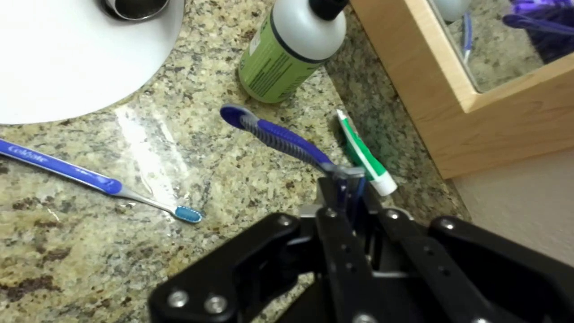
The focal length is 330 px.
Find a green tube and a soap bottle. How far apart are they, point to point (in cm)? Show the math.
Green tube: at (379, 177), depth: about 41.1 cm
Soap bottle: at (299, 35), depth: about 27.0 cm
Gap across the image: about 16.2 cm
Depth gap = 41.1 - 27.0 = 14.1 cm
Total distance = sqrt(gap across the image^2 + depth gap^2) = sqrt(16.2^2 + 14.1^2) = 21.5 cm
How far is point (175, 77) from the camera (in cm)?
33.7
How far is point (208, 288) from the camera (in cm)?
8.6
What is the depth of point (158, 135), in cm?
31.7
